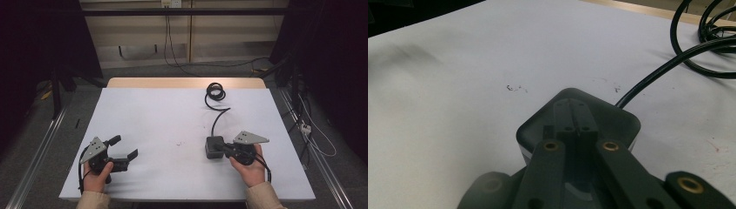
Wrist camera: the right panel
(1) the depth at the block seen at (x=622, y=125)? Use cm. No need to be exact.
Solution: 11 centimeters
(2) What's the z-distance of pixel (x=701, y=142) from the camera? Use cm. No need to be exact.
Solution: 16 centimeters
(3) Pixel (x=543, y=77) closer than pixel (x=613, y=39)? (yes/no)
Solution: yes
(4) what depth is pixel (x=640, y=61) at
Use cm. No need to be exact.
Solution: 25 centimeters
